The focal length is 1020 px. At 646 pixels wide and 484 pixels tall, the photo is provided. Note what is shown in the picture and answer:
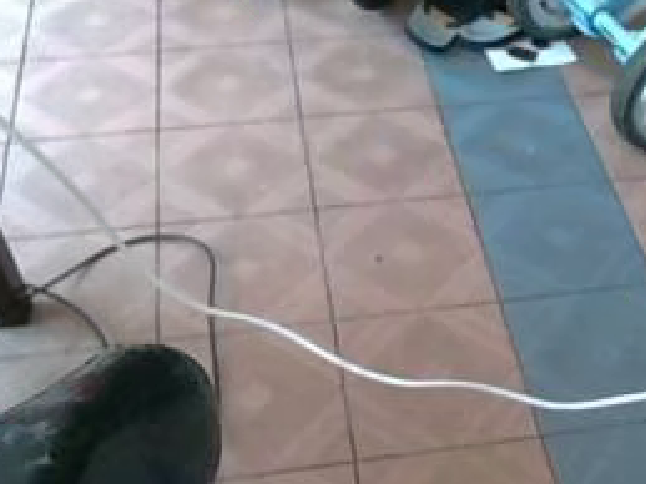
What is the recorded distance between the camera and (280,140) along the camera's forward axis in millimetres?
1372

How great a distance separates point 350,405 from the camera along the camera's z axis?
41.45 inches

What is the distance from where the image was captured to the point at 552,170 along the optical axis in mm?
1300

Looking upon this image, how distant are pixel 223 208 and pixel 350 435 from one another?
378mm

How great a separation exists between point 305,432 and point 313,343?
11.8 centimetres

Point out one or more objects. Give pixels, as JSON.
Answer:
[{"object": "white cable", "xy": [415, 382]}]

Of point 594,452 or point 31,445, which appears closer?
point 31,445

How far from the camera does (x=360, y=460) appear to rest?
1.004 m

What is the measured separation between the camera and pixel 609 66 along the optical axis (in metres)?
1.463

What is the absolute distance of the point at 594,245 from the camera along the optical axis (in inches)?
47.23

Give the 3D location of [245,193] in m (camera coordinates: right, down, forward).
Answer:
(-0.091, -0.056, 1.301)

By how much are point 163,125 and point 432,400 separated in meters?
0.572

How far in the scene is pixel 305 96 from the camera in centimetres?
144.2

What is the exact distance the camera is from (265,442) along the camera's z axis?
1028 millimetres

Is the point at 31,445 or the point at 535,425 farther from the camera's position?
the point at 535,425

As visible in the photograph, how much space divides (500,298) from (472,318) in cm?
4.5

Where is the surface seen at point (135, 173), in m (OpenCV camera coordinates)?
(-0.229, -0.082, 1.340)

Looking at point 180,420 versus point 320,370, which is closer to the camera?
point 180,420
